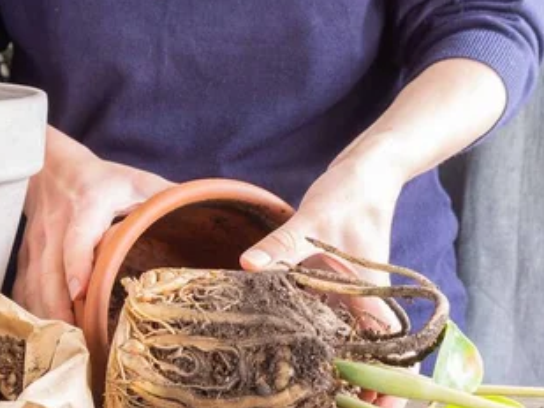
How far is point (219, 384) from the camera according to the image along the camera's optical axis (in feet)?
1.66

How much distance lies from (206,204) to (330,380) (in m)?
0.18

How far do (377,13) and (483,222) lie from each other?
0.39 meters

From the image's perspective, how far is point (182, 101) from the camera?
970mm

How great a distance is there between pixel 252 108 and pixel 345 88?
88 millimetres

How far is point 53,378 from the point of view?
51cm

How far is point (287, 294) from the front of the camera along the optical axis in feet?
1.76

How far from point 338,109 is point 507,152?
1.12ft

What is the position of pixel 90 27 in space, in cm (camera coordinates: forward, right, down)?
(95, -16, -16)

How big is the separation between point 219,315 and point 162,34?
484 millimetres

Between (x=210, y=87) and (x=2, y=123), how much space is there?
0.40 metres

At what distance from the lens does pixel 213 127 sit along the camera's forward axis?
0.98m

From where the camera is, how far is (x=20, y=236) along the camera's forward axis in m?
1.01

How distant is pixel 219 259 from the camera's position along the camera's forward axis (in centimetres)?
70

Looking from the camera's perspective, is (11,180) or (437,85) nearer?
(11,180)

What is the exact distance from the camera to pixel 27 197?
0.80 meters

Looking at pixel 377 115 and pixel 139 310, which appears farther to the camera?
pixel 377 115

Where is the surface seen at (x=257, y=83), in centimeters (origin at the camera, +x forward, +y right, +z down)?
(97, -1, -11)

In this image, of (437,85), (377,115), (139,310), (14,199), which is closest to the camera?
(139,310)

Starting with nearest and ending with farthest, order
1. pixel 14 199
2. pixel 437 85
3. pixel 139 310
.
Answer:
pixel 139 310 → pixel 14 199 → pixel 437 85

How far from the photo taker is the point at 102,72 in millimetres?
961

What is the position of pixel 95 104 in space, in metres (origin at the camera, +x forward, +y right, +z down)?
(0.98, -0.16, -0.09)

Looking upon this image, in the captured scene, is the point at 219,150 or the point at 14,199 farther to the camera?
the point at 219,150
